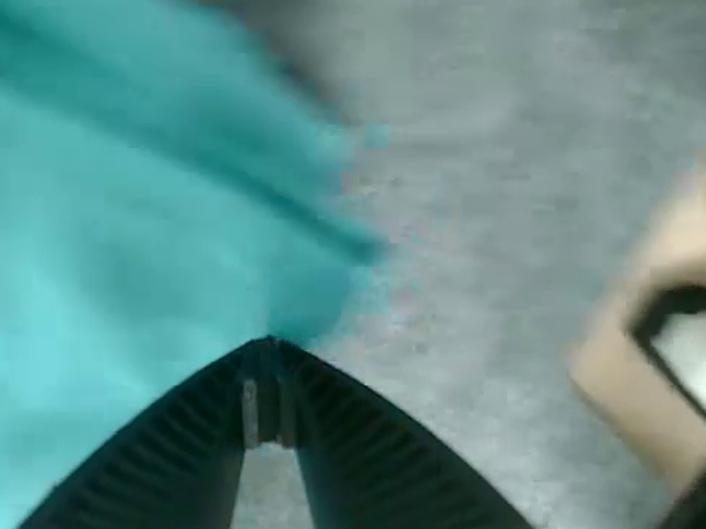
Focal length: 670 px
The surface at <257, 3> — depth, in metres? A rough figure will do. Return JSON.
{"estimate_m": 0.12}
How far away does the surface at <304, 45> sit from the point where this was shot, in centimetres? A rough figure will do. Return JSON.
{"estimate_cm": 12}
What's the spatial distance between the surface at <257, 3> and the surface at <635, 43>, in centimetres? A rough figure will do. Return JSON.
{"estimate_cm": 7}
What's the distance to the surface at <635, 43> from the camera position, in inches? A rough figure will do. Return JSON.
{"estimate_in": 5}
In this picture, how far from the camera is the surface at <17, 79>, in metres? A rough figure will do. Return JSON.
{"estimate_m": 0.11}
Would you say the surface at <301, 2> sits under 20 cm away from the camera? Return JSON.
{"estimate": true}
